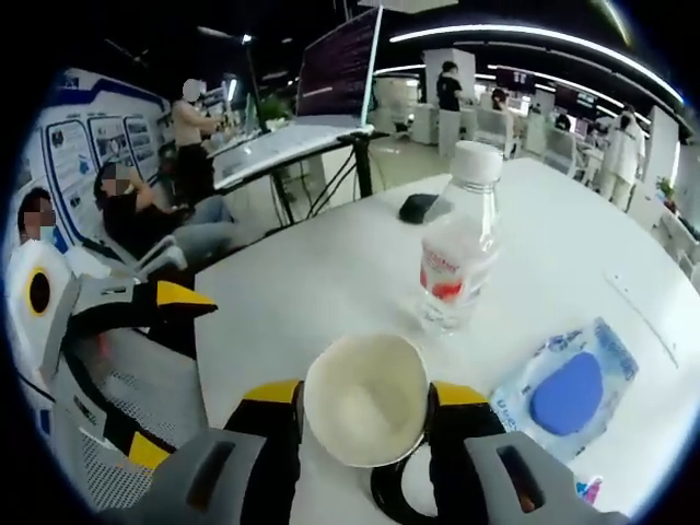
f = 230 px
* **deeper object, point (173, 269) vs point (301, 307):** Point (173, 269).
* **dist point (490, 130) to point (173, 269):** 2989 mm.
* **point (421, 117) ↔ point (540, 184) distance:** 3539 mm.
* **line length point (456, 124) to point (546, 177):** 2702 mm.
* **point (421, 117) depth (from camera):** 3140 mm.
